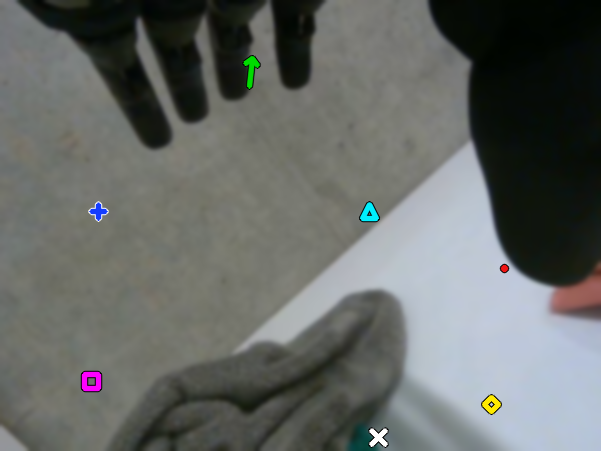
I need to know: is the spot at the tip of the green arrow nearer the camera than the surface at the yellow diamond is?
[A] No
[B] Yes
[A] No
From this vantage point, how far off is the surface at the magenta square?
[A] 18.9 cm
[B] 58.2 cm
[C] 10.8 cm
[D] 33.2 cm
[B] 58.2 cm
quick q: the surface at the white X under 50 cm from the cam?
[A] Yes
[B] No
[A] Yes
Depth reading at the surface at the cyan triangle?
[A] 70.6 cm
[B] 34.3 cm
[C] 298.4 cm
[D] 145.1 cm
[A] 70.6 cm
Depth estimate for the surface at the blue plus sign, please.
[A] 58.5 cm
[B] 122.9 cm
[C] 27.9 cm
[A] 58.5 cm
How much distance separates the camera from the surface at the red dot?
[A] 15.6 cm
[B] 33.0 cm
[B] 33.0 cm
